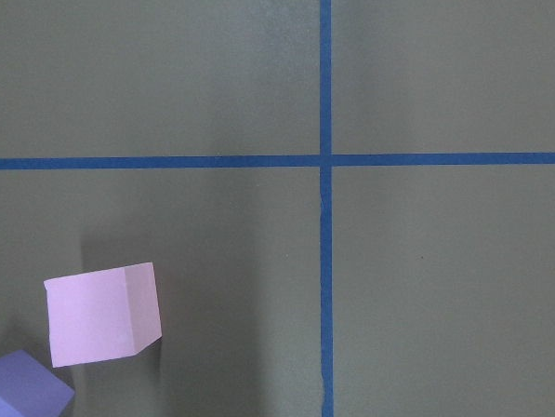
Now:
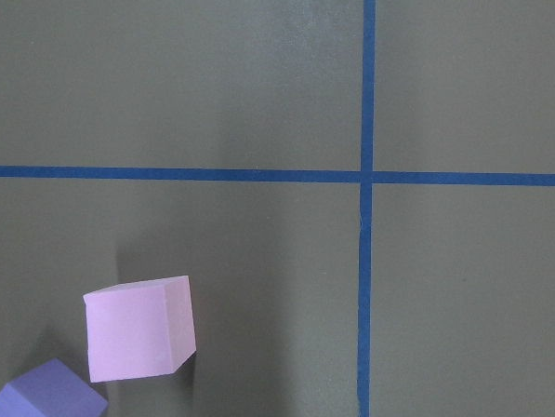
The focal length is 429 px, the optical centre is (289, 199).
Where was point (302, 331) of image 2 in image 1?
[267, 314]
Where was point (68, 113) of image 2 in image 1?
[30, 104]
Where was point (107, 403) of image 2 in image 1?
[74, 392]
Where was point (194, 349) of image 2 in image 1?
[160, 335]
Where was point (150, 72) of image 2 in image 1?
[111, 62]
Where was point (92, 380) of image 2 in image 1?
[54, 365]
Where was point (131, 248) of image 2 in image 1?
[95, 236]
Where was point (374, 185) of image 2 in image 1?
[333, 168]
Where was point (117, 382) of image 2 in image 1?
[81, 367]
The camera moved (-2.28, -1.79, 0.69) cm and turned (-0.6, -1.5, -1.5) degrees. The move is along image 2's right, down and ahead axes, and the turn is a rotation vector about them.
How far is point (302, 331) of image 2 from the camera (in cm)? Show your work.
Match in image 1: (267, 314)
Lens distortion: small
With the camera's turn undone = (267, 314) rotated by (0.6, 1.5, 1.5) degrees = (275, 309)
Parallax in x = 275 - 302 = -27 px
Pixels from centre = 275 - 289 = -14 px
Depth = (focal length × move right - pixels from centre × move ahead) / parallax = (429 × (-2.28) - (-14) × 0.69) / (-27) = (-978.12 - (-9.66)) / (-27) = -968.46 / (-27) = 35.9 cm
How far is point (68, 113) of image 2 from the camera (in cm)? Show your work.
Match in image 1: (30, 104)
Lens distortion: small
With the camera's turn undone = (30, 104) rotated by (0.6, 1.5, 1.5) degrees = (47, 94)
Parallax in x = 47 - 68 = -21 px
Pixels from centre = 47 - 289 = -242 px
Depth = (focal length × move right - pixels from centre × move ahead) / parallax = (429 × (-2.28) - (-242) × 0.69) / (-21) = (-978.12 - (-166.98)) / (-21) = -811.14 / (-21) = 38.6 cm
